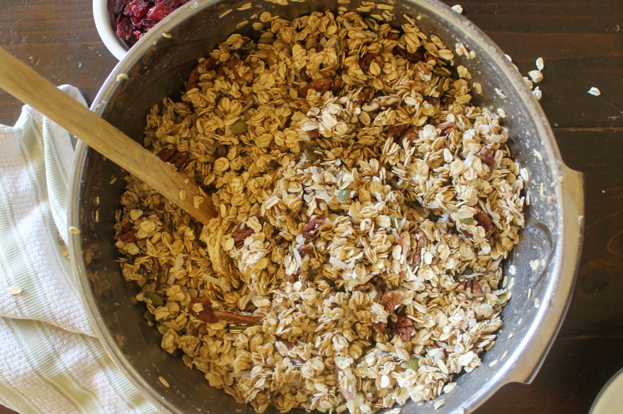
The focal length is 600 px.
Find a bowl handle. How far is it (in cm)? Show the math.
Location: (564, 274)
Edge pixels: (530, 382), (583, 175)
Span in the image = sqrt((583 - 530)**2 + (382 - 175)**2) = 214 px
Actual span ~ 11.7 cm
Depth = focal length * actual span / span in the image = 600 * 11.7 / 214 = 32.8 cm
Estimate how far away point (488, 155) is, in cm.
36.3
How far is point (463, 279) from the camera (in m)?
0.381
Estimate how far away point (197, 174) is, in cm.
39.0
